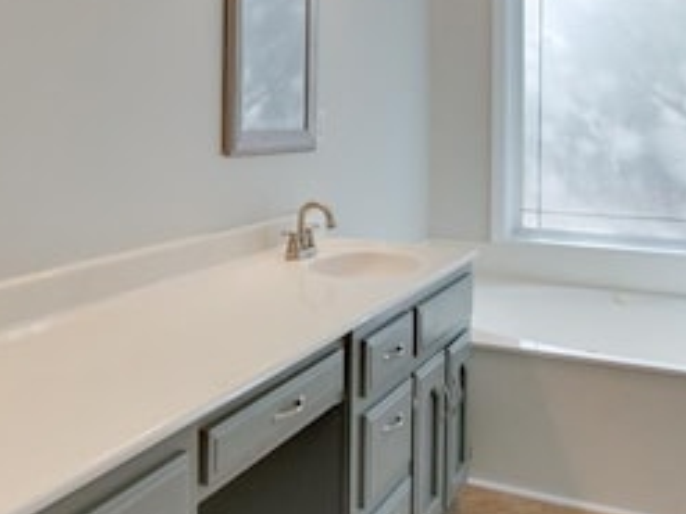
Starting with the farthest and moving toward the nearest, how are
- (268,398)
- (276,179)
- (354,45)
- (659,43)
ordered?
(659,43)
(354,45)
(276,179)
(268,398)

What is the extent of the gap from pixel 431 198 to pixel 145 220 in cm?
210

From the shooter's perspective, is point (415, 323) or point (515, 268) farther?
point (515, 268)

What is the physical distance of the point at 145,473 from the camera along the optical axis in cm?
116

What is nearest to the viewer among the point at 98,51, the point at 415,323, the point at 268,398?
the point at 268,398

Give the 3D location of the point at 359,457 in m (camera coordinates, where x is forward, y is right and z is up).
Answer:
(1.87, 0.03, -0.41)

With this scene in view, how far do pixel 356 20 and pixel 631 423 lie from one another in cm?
157

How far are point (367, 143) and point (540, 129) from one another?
0.98m

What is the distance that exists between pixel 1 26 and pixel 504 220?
8.77 ft

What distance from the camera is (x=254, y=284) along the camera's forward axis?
2.03m

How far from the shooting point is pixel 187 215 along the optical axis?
2.13 metres

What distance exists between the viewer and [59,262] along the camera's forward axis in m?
1.70

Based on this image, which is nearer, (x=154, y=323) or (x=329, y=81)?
(x=154, y=323)

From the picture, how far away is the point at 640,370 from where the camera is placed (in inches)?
109

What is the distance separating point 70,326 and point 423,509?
1104 mm

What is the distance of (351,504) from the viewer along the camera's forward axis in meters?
1.87

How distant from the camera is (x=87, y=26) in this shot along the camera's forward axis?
1.71 metres

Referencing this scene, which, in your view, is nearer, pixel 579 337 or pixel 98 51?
pixel 98 51

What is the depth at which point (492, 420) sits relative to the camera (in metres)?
2.94

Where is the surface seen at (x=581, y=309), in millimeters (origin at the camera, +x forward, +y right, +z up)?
(3550, 919, -188)

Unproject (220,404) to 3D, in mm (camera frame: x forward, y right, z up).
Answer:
(1275, -182, -209)

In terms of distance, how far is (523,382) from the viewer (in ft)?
9.49

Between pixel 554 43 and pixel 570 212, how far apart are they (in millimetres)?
727
